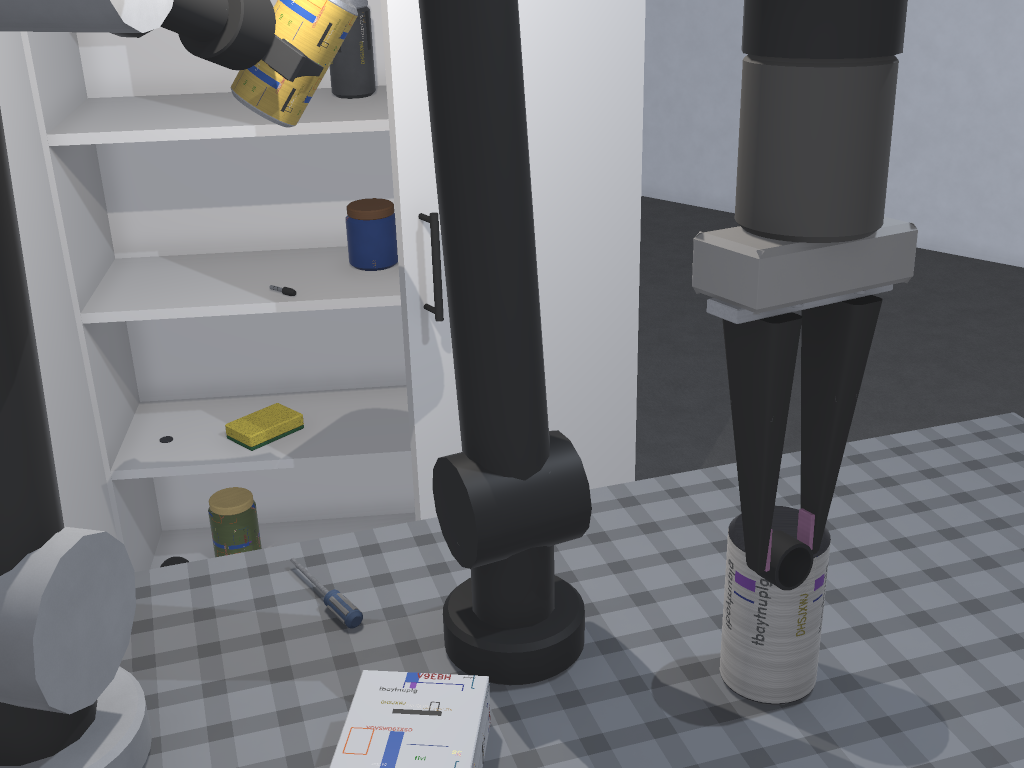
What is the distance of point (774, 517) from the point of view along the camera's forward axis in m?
0.79

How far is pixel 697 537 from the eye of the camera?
3.275 feet

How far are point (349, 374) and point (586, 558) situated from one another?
1162 mm

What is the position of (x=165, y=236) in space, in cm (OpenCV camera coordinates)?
(-56.5, -24.0, 193.8)

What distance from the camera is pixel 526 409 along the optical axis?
30.51 inches

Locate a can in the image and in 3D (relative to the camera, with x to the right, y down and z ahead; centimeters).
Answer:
(771, 622), at (16.9, 15.5, 77.3)

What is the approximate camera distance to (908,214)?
11.602 ft

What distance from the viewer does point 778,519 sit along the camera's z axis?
790 millimetres

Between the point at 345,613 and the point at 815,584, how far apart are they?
34.5cm

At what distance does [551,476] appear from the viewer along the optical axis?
2.607 ft

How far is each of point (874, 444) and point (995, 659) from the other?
12.87 inches

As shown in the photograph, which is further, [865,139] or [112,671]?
[112,671]

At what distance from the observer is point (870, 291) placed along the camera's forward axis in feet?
1.63

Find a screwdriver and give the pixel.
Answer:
(335, 601)

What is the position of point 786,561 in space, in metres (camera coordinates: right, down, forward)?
(0.126, 0.081, 0.544)

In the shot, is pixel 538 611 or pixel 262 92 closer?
pixel 538 611

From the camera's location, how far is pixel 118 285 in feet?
5.99

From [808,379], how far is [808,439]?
28mm

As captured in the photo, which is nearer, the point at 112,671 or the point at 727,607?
the point at 112,671
